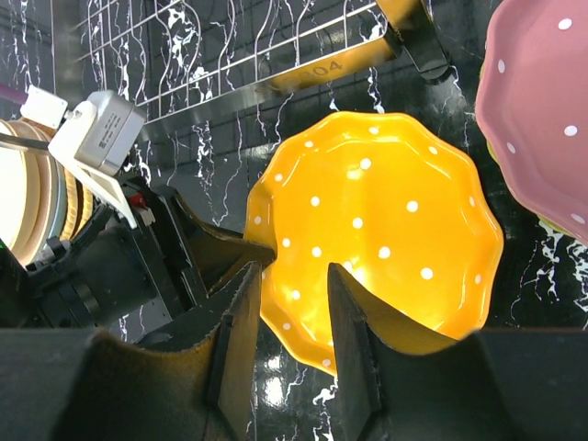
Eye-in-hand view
Suppose the pink plate at (531, 103) gets nudged to the right in the picture; would it end up more centred?
no

Nudging the pink plate at (531, 103) so it sits nearer the image's vertical centre line means moving it which way, left or right?
left

